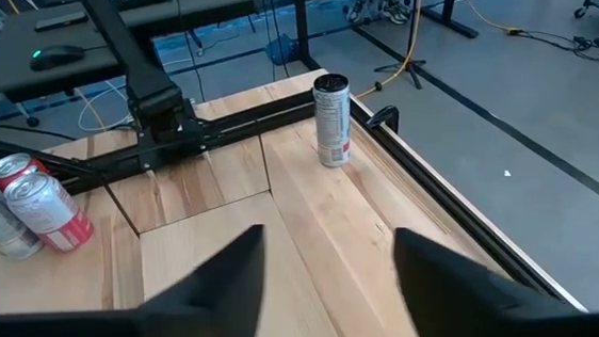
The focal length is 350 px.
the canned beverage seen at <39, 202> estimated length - 0.127 meters
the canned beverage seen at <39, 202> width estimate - 0.068 meters
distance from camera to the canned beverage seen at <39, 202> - 0.466 meters
